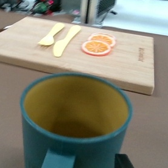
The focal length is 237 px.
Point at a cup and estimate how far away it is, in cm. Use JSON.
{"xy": [76, 142], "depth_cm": 14.3}
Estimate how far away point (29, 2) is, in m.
0.889
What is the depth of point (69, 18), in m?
0.660
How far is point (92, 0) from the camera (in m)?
0.609
